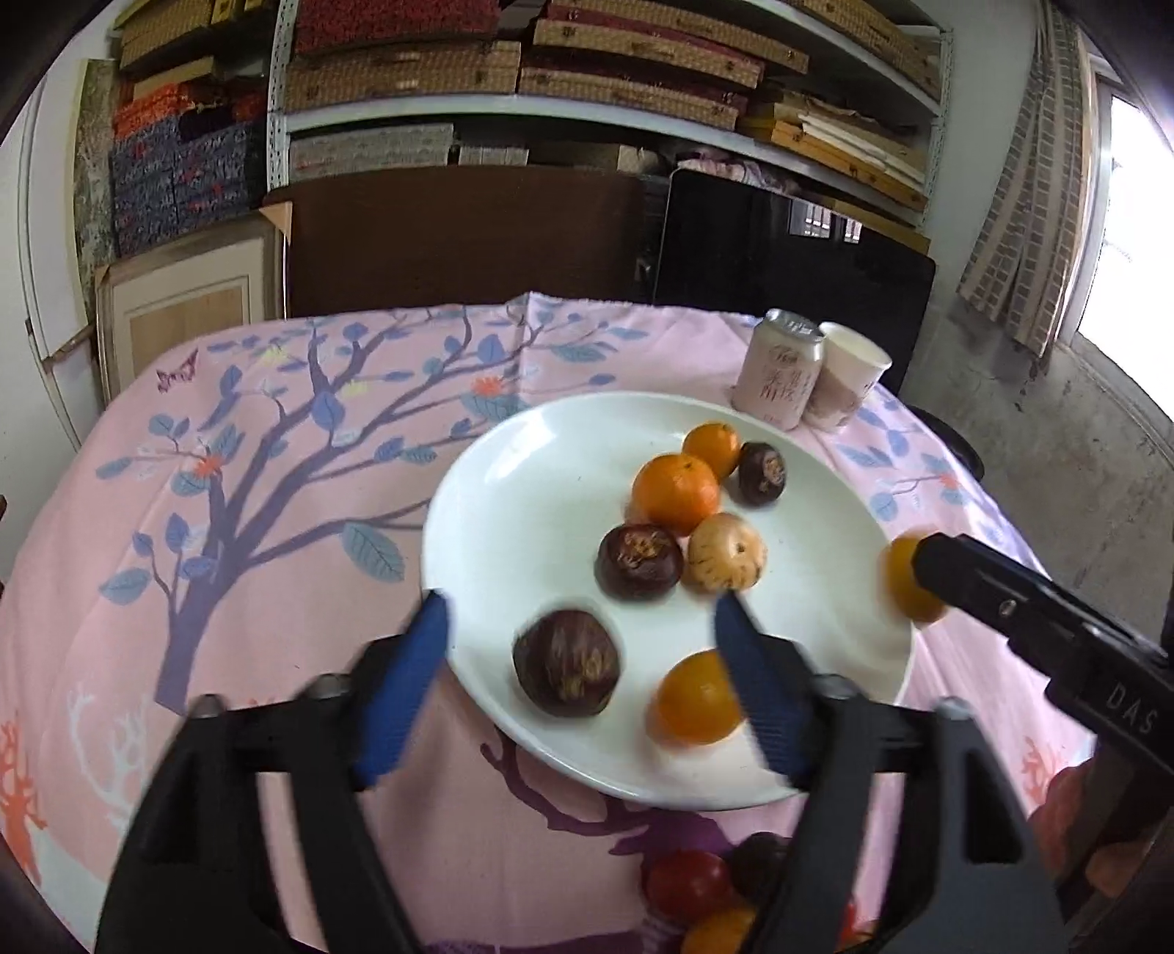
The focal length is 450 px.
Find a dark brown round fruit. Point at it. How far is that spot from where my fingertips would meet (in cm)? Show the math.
Where the fingertips would meet: at (579, 601), depth ≈ 13.1 cm
Dark brown round fruit: at (760, 465), depth ≈ 26.2 cm
Ahead = object depth − fingertip depth = 26.2 − 13.1 = 13.1 cm
Right of the fingertips ≈ 11.1 cm
Down from the fingertips ≈ -4.6 cm
Total distance = √(ahead² + right² + down²) = √(13.1² + 11.1² + (-4.6)²) = 17.8 cm
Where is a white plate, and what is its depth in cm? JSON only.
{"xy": [519, 518], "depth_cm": 24.1}
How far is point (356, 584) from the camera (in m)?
0.202
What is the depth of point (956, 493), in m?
0.307
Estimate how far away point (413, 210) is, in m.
0.825
